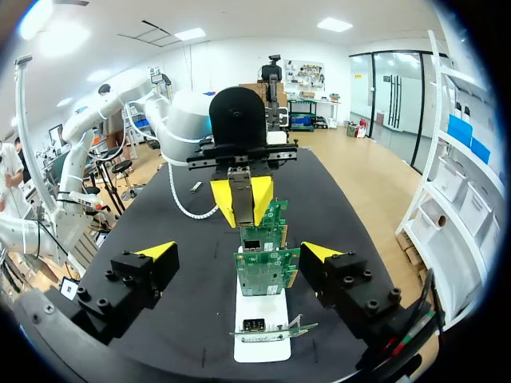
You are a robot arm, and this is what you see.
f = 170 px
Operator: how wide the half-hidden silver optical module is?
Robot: 1.6cm
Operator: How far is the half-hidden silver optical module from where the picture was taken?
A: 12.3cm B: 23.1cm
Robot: A
